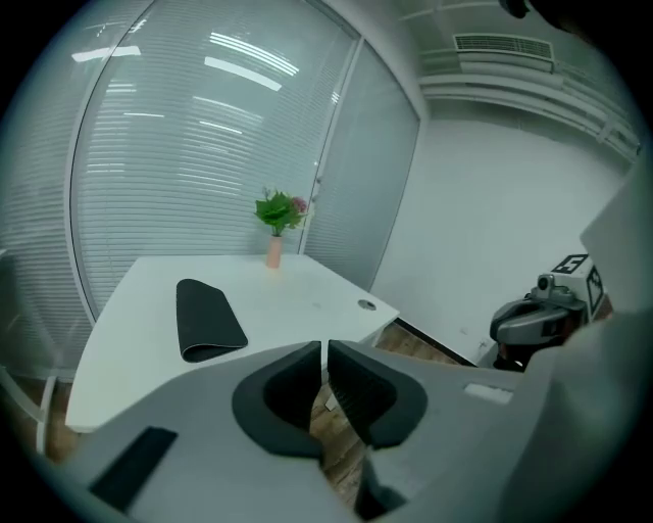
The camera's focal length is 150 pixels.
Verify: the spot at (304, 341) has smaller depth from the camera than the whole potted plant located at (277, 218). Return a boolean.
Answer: True
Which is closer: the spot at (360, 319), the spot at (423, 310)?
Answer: spot at (360, 319)
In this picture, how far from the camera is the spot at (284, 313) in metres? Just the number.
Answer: 0.383
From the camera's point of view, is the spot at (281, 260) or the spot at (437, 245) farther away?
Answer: spot at (437, 245)
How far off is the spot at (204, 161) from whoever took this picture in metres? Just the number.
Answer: 0.445
